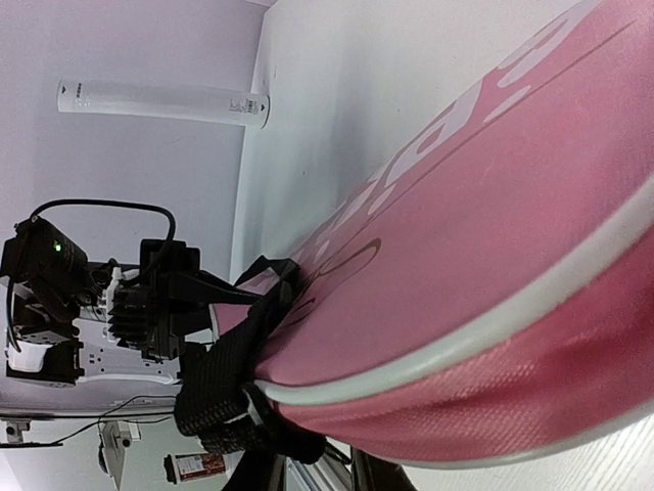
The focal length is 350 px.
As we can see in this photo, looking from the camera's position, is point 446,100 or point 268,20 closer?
point 446,100

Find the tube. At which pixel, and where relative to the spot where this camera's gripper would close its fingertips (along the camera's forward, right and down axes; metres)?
(165,102), offset (0.440, -0.267, -0.300)

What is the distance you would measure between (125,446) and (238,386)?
3.677 feet

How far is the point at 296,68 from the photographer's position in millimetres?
519

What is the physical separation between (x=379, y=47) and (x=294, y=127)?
0.705ft

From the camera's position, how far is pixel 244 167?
744 mm

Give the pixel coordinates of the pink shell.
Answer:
(491, 205)

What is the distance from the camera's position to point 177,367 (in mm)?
586

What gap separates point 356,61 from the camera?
373 mm

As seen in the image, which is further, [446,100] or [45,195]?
[45,195]

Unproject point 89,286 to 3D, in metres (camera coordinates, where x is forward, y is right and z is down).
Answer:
(0.255, -0.197, 0.035)

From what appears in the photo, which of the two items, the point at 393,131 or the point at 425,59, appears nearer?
the point at 425,59

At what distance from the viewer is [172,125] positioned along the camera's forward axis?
0.689 metres

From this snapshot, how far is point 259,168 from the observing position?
2.161ft

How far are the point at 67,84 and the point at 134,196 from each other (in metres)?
0.296

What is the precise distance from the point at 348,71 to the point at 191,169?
1.565 feet

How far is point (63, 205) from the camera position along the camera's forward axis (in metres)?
0.610

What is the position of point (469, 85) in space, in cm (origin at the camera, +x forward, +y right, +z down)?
(23.5, 11.5, -12.4)

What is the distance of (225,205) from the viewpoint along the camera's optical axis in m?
0.795
